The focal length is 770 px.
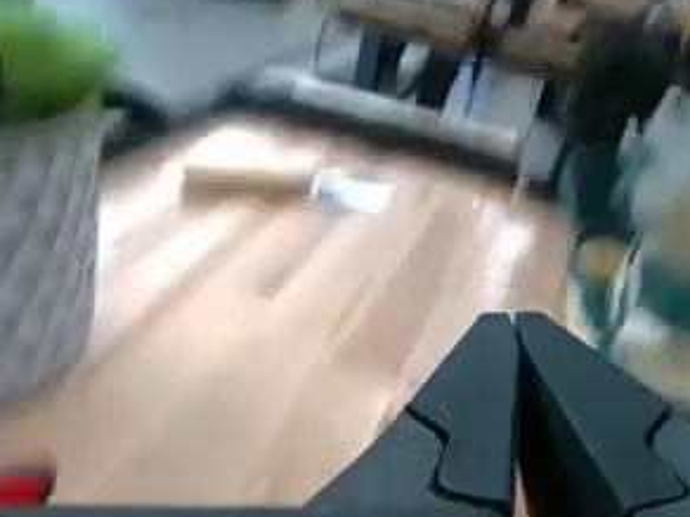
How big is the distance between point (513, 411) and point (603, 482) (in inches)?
0.67

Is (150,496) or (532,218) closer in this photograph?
(150,496)

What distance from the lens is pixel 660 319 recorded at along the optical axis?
0.26m

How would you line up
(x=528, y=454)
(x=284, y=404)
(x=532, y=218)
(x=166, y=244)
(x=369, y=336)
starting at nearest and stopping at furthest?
(x=528, y=454) < (x=284, y=404) < (x=369, y=336) < (x=166, y=244) < (x=532, y=218)

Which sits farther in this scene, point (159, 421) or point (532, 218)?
point (532, 218)

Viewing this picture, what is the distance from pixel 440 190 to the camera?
659mm

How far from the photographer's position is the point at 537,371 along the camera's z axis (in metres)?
0.08

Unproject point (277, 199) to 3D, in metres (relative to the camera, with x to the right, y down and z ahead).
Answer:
(-0.049, -0.045, 0.590)

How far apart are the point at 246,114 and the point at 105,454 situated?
47.6 centimetres

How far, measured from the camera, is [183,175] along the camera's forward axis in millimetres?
601

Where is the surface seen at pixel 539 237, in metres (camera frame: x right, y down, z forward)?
(0.158, -0.017, 0.603)

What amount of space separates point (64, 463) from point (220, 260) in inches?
7.40

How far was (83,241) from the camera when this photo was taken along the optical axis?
1.186 ft

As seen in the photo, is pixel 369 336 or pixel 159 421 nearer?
pixel 159 421

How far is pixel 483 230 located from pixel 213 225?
0.684 ft

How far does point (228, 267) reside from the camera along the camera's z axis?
1.589 ft

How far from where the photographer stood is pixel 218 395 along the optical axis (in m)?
0.38

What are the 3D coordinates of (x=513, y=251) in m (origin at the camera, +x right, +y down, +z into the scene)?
(0.129, -0.006, 0.571)

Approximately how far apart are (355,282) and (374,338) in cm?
6.4

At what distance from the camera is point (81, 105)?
1.145 ft

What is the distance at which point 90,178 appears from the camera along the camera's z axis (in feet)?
1.18

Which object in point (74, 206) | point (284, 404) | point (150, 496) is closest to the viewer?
point (150, 496)
